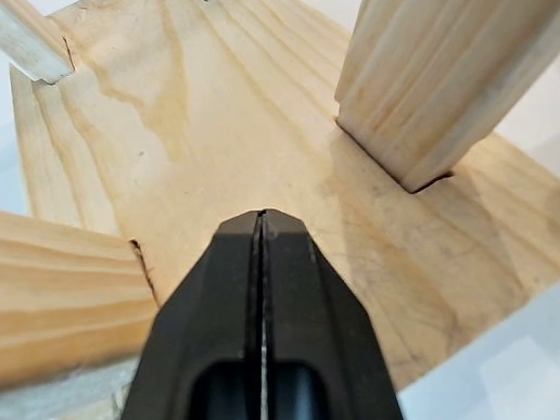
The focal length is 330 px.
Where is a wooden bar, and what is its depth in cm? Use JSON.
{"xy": [474, 0], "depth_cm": 7.2}
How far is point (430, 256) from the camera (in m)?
0.095
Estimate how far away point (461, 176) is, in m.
0.107
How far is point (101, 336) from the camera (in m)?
0.079
